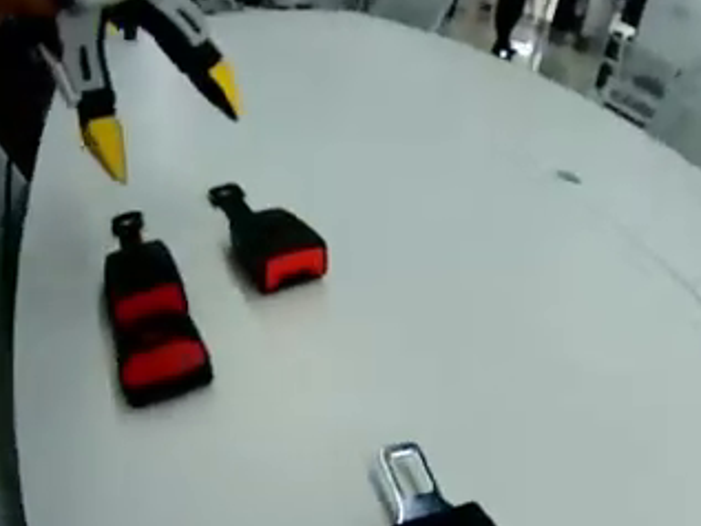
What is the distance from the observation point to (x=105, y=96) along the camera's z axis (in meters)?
0.268

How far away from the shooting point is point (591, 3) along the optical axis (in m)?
4.185

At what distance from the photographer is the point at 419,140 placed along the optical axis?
0.578 m

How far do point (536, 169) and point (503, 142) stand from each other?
8.0 centimetres

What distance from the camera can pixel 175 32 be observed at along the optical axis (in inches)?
11.39

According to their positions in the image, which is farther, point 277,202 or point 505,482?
point 277,202

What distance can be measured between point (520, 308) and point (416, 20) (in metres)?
1.693

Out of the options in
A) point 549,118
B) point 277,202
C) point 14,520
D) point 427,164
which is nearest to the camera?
point 14,520

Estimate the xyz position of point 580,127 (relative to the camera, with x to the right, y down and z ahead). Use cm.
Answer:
(43.9, -28.6, 81.4)

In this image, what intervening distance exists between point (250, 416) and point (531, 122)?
715mm

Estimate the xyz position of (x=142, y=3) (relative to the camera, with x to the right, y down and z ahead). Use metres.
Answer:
(-0.143, -0.195, 0.275)

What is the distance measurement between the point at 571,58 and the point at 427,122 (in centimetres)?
491.9

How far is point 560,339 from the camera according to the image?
1.019 feet

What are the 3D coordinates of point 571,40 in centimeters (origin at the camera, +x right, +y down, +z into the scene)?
(241.6, -265.1, 446.7)

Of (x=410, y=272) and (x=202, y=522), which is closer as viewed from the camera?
(x=202, y=522)

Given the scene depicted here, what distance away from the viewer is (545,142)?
0.671 m

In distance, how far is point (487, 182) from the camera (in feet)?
1.648

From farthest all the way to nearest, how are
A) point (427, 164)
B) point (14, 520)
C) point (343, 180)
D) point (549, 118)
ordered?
point (549, 118) → point (427, 164) → point (343, 180) → point (14, 520)

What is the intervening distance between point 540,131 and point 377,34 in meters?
0.822

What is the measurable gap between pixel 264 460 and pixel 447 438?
99 millimetres

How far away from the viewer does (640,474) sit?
0.223 meters

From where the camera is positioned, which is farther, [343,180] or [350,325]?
[343,180]

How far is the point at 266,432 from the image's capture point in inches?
8.96
